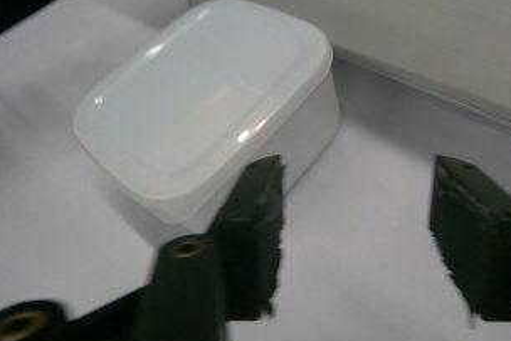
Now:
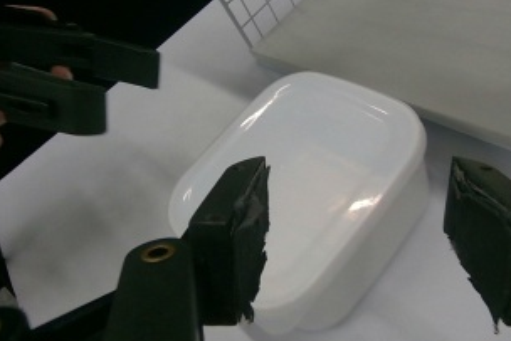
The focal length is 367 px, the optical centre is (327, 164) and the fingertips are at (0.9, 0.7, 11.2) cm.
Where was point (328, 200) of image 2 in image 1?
[222, 118]
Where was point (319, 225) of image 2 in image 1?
[216, 134]
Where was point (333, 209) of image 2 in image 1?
[227, 125]
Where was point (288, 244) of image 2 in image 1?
[183, 151]
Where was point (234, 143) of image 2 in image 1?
[144, 66]
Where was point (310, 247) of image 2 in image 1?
[205, 151]
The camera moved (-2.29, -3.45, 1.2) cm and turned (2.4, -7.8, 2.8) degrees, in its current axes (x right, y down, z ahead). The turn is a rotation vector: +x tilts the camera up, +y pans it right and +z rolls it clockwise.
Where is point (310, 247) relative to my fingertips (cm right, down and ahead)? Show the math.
Match in image 1: (205, 151)
Lens distortion: small
Corrected for the turn = (205, 151) rotated by (-2.4, 7.8, -2.8) degrees = (258, 171)
Shift in y = 171 - 247 = -76 px
Pixels from centre = 171 - 164 = 7 px
Depth = (focal length · move down - pixels from centre · move ahead) / shift = (367 · (-3.45) - 7 · 1.2) / (-76) = (-1266.15 - 8.4) / (-76) = -1274.55 / (-76) = 16.8 cm
Right of the camera = (x - centre x) · depth / focal length = (310 - 327) · 16.8 / 367 = -0.8 cm
Down from the camera = (y - centre y) · depth / focal length = (247 - 164) · 16.8 / 367 = 3.8 cm
From the fingertips = (right, down, depth) - fingertips = (-0.8, 3.8, 16.8) - (0.9, 0.7, 11.2) = (-1.7, 3.1, 5.6) cm
Is that point where the fingertips would close? no
